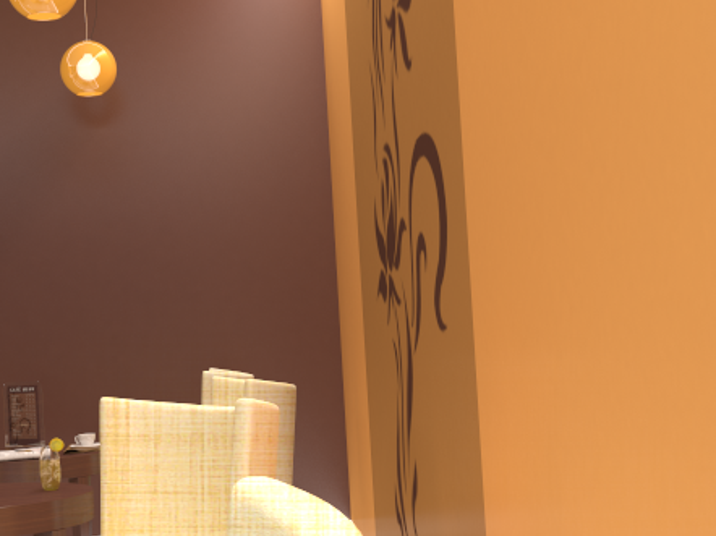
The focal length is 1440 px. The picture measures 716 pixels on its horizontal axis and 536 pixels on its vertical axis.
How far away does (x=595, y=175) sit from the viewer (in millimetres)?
2338

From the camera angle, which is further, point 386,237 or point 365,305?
point 365,305

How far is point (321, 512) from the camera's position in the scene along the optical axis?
3.52 ft

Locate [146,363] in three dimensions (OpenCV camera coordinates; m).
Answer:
(-1.20, 0.54, 8.07)

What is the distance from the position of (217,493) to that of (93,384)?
4833 millimetres

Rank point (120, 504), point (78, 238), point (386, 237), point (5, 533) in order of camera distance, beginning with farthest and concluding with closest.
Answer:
1. point (78, 238)
2. point (386, 237)
3. point (5, 533)
4. point (120, 504)

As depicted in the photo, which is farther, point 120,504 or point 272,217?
point 272,217

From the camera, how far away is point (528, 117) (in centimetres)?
282

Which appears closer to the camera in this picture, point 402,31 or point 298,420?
point 402,31

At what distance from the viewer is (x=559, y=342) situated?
2655mm

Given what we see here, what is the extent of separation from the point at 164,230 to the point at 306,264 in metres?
0.83

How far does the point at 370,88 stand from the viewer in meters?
5.81

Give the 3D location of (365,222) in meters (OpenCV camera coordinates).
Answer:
(0.03, -0.20, 6.32)

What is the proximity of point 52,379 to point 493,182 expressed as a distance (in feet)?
17.2

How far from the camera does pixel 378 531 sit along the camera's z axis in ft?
21.3

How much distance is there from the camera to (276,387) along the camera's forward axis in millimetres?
4628

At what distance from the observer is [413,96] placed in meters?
4.49

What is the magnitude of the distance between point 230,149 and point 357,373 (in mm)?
1729

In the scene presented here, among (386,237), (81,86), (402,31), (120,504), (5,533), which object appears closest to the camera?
(120,504)

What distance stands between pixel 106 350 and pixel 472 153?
4.93 m

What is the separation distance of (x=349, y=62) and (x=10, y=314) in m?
2.60

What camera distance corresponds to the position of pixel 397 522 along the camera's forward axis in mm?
5644

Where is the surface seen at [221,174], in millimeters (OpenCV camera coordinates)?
(-783, -536, 8179)
